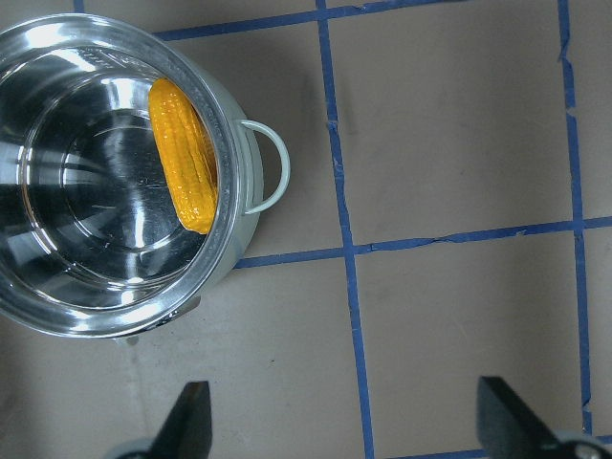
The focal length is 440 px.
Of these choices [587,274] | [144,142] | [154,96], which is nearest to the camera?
[154,96]

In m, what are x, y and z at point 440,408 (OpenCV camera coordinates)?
(0.138, 0.195, 0.473)

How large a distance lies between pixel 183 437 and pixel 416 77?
15.94 inches

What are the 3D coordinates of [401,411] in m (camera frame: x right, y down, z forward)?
(0.096, 0.199, 0.474)

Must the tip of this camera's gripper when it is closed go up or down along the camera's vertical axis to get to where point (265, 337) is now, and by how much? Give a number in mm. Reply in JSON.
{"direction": "down", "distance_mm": 57}

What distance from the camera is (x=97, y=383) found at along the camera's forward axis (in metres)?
0.48

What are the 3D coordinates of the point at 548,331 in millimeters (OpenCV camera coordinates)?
(248, 110, 462)

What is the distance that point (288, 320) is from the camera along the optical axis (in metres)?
0.47

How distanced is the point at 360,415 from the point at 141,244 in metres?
0.29

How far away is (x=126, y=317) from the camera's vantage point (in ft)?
1.15

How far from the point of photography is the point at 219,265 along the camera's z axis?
0.35 m

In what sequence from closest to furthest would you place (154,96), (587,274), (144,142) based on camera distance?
(154,96) → (144,142) → (587,274)

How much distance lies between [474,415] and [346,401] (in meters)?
0.14

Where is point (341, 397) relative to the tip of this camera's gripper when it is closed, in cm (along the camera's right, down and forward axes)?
(2.1, 12.3, 31.4)

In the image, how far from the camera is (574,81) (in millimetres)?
434

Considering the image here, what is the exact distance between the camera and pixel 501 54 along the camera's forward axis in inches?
17.04

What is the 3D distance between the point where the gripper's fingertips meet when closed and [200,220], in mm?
250

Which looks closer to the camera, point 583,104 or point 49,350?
point 583,104

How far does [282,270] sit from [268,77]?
0.641ft

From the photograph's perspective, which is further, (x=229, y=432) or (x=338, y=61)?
(x=229, y=432)

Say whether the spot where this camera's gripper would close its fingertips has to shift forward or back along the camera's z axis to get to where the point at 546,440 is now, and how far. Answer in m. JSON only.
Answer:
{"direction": "back", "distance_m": 0.049}

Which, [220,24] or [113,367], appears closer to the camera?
[220,24]

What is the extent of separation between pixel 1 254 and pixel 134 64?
0.19 meters

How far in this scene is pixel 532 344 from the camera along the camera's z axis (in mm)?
464

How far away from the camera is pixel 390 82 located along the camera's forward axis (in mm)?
439

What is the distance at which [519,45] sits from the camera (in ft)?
1.42

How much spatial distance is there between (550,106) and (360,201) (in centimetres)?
20.9
